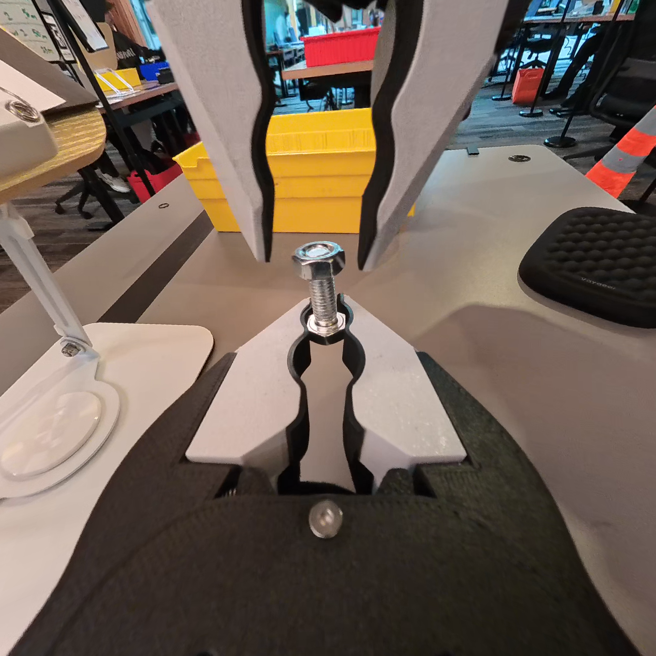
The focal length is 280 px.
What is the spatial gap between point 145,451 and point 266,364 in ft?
0.12

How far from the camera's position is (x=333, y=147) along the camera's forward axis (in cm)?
46.8

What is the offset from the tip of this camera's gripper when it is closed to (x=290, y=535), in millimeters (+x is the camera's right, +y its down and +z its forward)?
(-6, 51, -105)

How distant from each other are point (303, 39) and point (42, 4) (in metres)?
0.92

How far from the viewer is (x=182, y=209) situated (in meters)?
0.49

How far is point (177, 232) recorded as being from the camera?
42.9 centimetres

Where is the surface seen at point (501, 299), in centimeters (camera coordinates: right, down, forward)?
(16.7, -2.7, 26.5)

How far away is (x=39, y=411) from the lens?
0.704 ft

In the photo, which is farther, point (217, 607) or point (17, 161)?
point (17, 161)

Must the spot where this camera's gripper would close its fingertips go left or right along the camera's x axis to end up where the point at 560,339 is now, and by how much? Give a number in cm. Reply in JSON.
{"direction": "right", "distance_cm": 19.2}

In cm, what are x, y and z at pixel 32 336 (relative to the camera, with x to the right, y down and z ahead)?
(-31.4, 0.9, 29.2)

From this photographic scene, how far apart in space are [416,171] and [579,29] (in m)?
5.03

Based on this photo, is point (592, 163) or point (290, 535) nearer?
point (290, 535)

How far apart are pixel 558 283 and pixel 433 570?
295 mm

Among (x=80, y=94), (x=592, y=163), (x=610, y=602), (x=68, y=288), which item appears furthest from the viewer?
(x=592, y=163)

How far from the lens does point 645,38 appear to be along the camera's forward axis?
4.988ft

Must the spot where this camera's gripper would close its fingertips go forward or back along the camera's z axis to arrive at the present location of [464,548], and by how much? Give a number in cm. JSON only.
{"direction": "back", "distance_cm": 10.6}

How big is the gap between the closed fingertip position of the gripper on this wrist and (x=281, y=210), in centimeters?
26.1

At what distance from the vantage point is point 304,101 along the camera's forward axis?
4456mm

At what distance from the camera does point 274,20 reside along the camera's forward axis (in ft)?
15.28

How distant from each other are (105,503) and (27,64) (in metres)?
0.26

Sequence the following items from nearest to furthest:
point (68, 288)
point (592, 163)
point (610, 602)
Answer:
point (610, 602) < point (68, 288) < point (592, 163)

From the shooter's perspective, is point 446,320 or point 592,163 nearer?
point 446,320

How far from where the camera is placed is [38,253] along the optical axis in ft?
0.57

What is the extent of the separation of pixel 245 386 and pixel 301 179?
1.011ft

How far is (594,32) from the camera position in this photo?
304.2cm

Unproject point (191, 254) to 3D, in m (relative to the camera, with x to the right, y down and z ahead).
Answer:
(-0.189, -0.102, 0.381)
